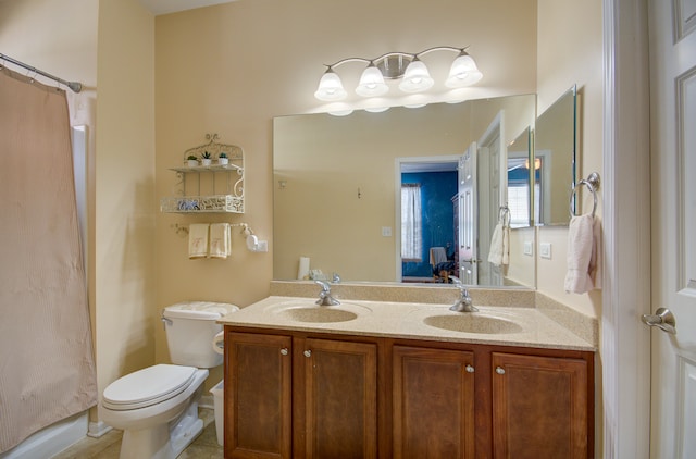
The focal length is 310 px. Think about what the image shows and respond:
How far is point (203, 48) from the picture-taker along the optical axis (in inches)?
84.2

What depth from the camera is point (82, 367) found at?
178 centimetres

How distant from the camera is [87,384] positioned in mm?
1796

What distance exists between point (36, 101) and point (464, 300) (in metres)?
2.52

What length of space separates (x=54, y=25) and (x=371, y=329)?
105 inches

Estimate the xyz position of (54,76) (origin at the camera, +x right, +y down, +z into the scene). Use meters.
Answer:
(-1.78, -0.93, 1.88)

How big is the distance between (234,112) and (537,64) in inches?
73.1

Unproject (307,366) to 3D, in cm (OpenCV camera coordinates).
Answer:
(-19, 63, 142)

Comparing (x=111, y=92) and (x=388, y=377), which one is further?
(x=111, y=92)

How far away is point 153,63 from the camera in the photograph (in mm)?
2221

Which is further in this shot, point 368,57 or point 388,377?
point 368,57

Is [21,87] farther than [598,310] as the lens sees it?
Yes

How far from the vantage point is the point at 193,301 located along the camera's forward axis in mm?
2133

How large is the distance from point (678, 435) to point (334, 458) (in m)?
1.23

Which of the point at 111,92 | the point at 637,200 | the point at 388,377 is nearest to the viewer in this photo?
the point at 637,200

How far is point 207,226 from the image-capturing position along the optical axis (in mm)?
2023

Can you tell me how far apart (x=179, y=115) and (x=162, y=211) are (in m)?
0.70

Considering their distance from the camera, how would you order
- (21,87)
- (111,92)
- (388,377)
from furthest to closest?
(111,92) → (21,87) → (388,377)

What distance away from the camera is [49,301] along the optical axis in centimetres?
168

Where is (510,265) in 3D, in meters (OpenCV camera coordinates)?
(0.92, 0.21, 1.75)

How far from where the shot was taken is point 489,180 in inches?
69.4

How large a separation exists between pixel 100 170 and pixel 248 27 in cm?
130

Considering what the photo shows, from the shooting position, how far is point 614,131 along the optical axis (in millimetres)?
1060
